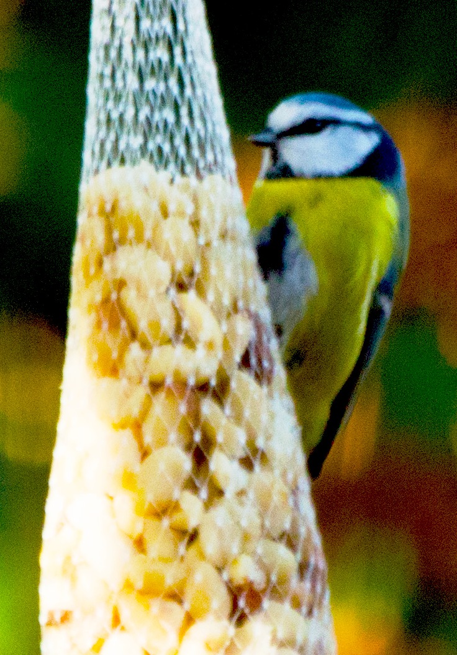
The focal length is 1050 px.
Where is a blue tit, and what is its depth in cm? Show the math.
Pixel: (328, 250)
Edge pixels: (315, 475), (328, 95)
Size in the image = √((328 - 315)² + (475 - 95)²) = 380 px
Actual size ≈ 8.7 cm
Depth = focal length × actual size / size in the image = 1050 × 8.7 / 380 = 24.0 cm
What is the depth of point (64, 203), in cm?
25.5
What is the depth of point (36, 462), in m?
0.255
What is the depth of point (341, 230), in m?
0.238
